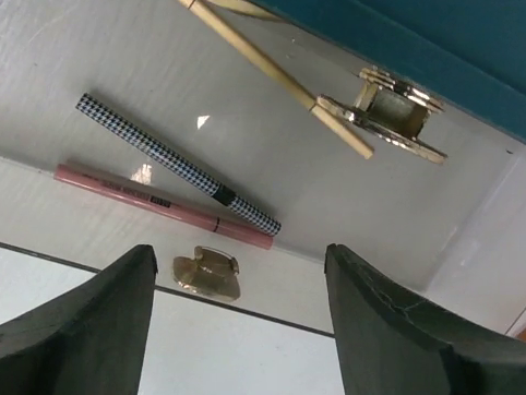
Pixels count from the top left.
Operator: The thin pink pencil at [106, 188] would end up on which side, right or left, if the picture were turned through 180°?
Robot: right
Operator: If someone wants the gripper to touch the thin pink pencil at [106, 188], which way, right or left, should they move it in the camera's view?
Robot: left
